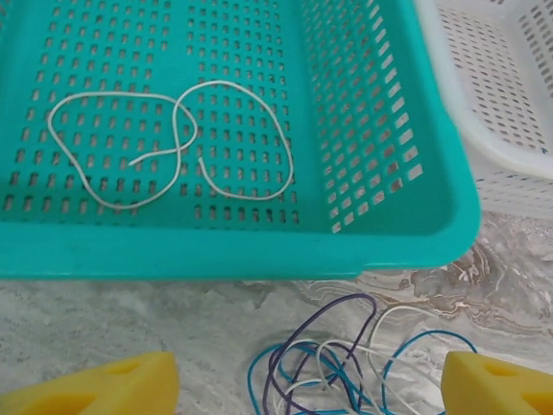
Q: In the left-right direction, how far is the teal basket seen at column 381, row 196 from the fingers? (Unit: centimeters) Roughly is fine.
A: right by 4 cm
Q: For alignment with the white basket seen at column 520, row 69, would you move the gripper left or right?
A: right
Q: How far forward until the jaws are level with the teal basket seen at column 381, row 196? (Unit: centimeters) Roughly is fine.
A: 12 cm
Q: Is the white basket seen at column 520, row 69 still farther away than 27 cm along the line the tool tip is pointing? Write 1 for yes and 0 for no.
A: 1
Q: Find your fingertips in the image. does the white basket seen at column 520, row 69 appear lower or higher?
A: higher
